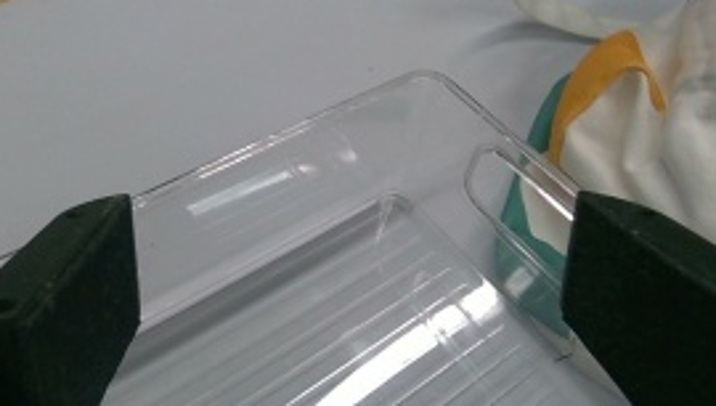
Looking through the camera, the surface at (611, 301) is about 9.2 cm away.
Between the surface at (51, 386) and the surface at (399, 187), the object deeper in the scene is the surface at (399, 187).
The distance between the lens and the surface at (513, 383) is 23.6 cm.
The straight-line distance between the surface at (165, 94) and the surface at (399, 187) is 13.9 cm.
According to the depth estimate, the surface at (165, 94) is 31.0 cm from the camera.
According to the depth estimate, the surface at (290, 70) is 33.5 cm from the camera.
